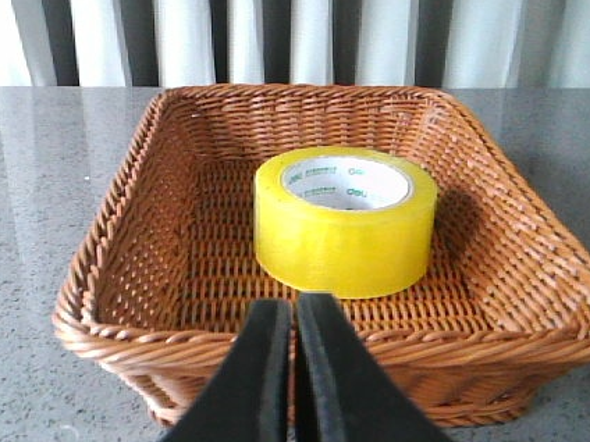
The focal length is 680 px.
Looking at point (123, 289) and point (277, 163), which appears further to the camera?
point (277, 163)

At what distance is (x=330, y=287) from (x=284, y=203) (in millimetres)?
54

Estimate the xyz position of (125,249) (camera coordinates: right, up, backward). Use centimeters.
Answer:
(-8.8, -1.5, -35.9)

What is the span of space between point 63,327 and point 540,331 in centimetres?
19.0

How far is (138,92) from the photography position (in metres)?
0.746

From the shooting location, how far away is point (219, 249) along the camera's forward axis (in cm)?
44.1

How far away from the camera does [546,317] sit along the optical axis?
1.102 ft

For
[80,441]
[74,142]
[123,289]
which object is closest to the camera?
[80,441]

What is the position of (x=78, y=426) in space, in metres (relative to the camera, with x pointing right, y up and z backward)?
(-0.099, -0.093, -0.324)

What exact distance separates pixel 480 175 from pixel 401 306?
11.6cm

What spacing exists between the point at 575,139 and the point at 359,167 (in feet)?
1.004

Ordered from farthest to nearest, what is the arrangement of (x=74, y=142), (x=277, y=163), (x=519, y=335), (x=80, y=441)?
(x=74, y=142) → (x=277, y=163) → (x=80, y=441) → (x=519, y=335)

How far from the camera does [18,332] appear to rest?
382 millimetres

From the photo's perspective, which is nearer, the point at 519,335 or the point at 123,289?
the point at 519,335

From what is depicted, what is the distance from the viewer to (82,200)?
0.522 metres

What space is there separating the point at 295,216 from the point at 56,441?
6.26 inches

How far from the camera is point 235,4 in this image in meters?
0.726

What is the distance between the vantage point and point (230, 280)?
1.342ft

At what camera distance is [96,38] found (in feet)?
2.402

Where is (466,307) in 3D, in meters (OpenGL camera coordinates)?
(0.096, -0.048, -0.385)

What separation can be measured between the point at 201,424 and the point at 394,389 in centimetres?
2.3

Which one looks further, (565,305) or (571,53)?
(571,53)

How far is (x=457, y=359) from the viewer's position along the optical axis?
0.267m
